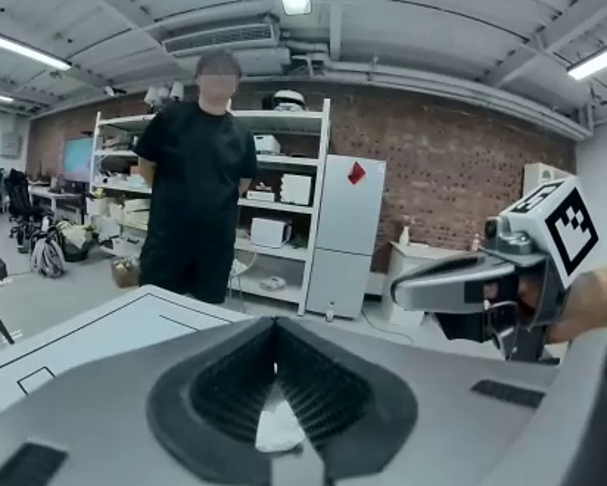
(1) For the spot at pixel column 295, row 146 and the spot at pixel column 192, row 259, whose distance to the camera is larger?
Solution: That would be the spot at pixel column 295, row 146.
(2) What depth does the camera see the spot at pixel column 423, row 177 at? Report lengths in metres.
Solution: Somewhere near 2.42m.
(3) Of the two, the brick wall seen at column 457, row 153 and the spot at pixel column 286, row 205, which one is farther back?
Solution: The brick wall seen at column 457, row 153 is the more distant one.
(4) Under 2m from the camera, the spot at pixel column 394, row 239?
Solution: no
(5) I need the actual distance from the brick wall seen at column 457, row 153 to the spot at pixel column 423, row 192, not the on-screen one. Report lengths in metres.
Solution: Roughly 0.66m in a straight line.
